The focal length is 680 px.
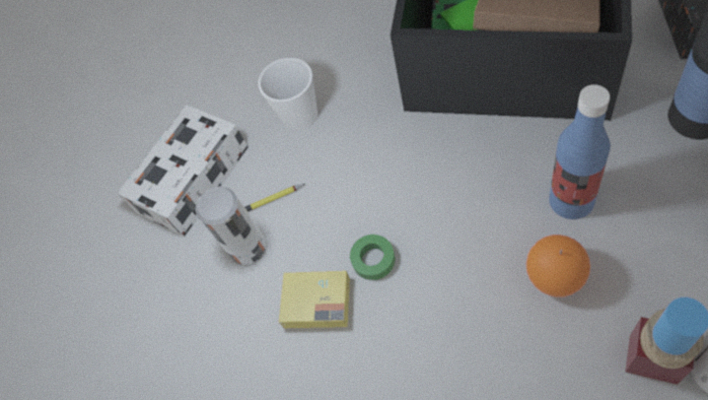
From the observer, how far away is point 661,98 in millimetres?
957

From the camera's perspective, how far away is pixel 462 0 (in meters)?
1.02

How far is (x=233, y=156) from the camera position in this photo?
3.319 feet

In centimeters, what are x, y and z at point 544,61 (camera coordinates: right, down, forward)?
(24.7, -18.0, 86.8)

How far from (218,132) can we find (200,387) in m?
0.35

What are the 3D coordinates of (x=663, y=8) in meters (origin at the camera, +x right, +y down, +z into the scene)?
(0.477, -0.296, 1.024)

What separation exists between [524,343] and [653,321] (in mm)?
166

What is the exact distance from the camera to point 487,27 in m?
0.91

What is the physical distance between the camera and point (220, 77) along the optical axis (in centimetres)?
111.8

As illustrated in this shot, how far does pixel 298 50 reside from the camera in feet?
3.67

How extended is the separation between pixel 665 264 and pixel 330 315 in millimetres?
426

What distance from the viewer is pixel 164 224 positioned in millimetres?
978

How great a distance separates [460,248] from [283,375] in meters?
0.28

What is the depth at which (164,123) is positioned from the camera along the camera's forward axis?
3.579 feet

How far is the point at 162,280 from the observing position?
3.135ft

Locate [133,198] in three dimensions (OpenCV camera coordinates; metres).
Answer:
(-0.305, -0.002, 0.953)
